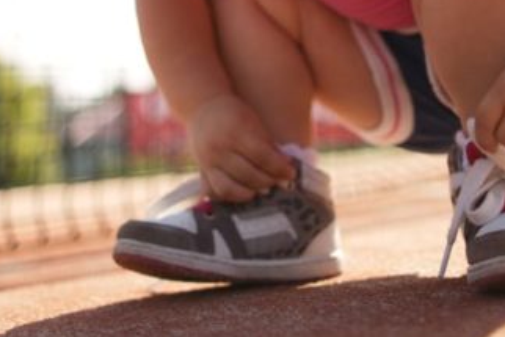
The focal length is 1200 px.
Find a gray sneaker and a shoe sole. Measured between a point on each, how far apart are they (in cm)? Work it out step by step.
Gray sneaker: at (237, 235), depth ≈ 80.8 cm
Shoe sole: at (218, 265), depth ≈ 80.2 cm
Gap across the image ≈ 2.4 cm
Depth gap = 80.8 - 80.2 = 0.6 cm
Distance = √(gap across the image² + depth gap²) = √(2.4² + 0.6²) = 2.5 cm
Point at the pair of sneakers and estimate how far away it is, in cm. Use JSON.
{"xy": [308, 231], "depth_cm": 83.1}
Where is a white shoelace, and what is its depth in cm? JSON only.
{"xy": [490, 192], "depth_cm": 72.3}
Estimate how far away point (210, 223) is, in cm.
81.1
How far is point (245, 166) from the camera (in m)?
0.796
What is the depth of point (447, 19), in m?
0.715
